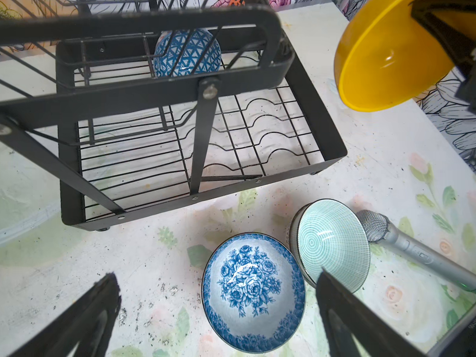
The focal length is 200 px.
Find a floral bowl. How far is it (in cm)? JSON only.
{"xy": [252, 284], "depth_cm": 27.4}
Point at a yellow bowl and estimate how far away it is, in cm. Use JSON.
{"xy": [392, 59], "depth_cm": 20.8}
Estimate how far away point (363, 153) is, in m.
0.419
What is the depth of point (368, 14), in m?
0.157
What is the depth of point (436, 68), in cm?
19.4
